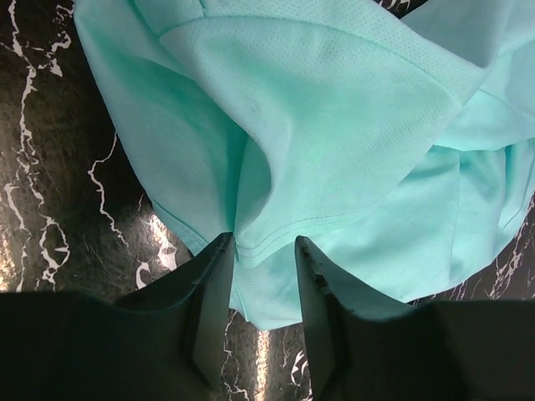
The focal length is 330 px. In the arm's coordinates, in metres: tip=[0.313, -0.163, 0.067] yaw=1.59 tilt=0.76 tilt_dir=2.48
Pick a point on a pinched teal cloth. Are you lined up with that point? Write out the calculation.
Pinched teal cloth: at (352, 127)
Spot straight below the gripper: (244, 231)
Gap right in the picture ≈ 0.046 m
Gap up in the picture ≈ 0.052 m
Picture right, in the arm's axes = (cos(yaw), sin(yaw)) = (cos(1.59), sin(1.59)) = (-0.019, 1.000)
Picture up, in the arm's axes = (-sin(yaw), cos(yaw)) = (-1.000, -0.019)
Move = gap right * picture right + gap up * picture up = 0.046 * (-0.019, 1.000) + 0.052 * (-1.000, -0.019) = (-0.053, 0.045) m
Target = tip + move = (0.313, -0.163) + (-0.053, 0.045) = (0.260, -0.118) m
Distance to move = sqrt((-0.053)^2 + 0.045^2) = 0.070 m
Lined up (within 0.02 m)? 0.070 >= 0.02, so no
